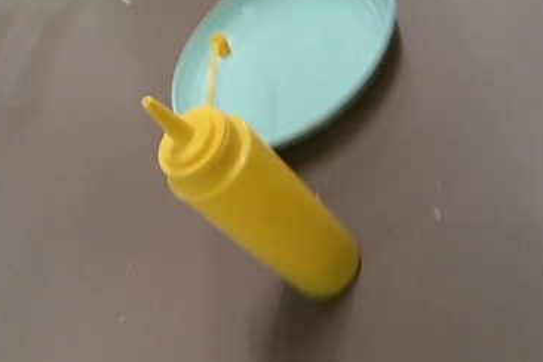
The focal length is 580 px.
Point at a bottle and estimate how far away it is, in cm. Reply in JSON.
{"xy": [221, 169], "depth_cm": 25.5}
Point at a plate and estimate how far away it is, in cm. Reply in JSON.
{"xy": [307, 24], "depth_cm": 48.0}
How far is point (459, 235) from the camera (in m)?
0.323
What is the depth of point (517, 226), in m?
0.308
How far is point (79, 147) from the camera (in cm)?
59.7
